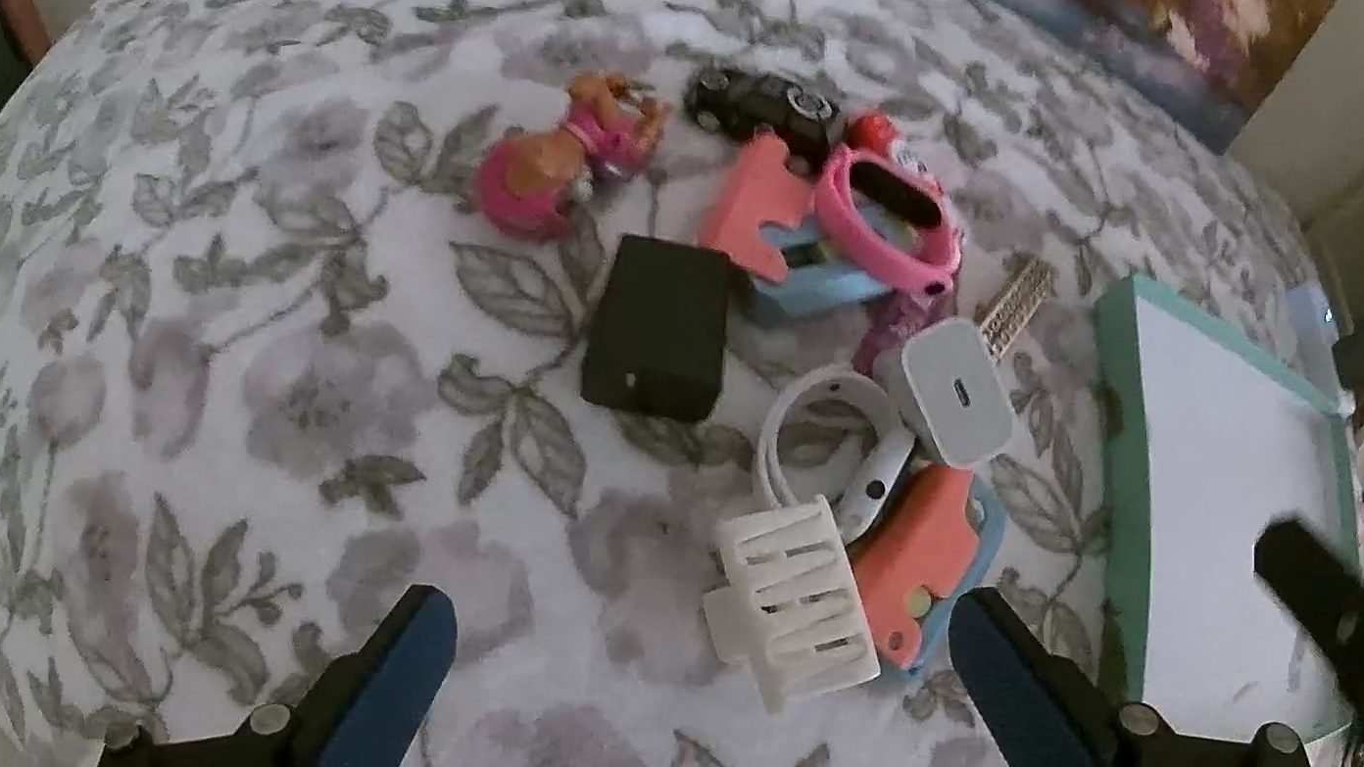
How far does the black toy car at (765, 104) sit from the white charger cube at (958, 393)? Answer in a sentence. They're about 144 millimetres apart.
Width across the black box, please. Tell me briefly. 41 millimetres, roughly.
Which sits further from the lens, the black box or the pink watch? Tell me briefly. Farther: the pink watch
